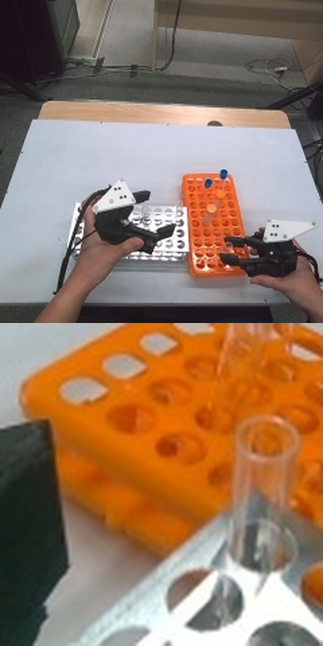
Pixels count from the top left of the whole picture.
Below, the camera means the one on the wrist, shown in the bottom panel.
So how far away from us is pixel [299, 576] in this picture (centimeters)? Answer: 17.4
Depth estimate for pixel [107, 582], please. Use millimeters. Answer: 257
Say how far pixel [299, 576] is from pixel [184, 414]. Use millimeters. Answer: 98
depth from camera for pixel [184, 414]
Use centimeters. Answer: 25.4
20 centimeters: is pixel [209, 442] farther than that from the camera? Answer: yes
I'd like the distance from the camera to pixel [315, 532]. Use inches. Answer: 7.3
